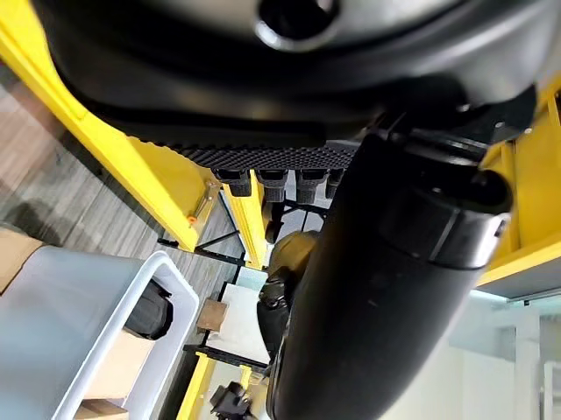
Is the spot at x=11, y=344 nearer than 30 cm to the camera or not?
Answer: No
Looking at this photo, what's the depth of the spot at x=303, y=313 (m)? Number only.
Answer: 0.073
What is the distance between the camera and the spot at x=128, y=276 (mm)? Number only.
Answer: 580
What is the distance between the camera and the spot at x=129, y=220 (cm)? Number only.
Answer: 113.0
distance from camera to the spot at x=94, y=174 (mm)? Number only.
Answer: 921
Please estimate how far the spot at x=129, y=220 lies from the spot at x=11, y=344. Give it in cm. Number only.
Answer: 67.6
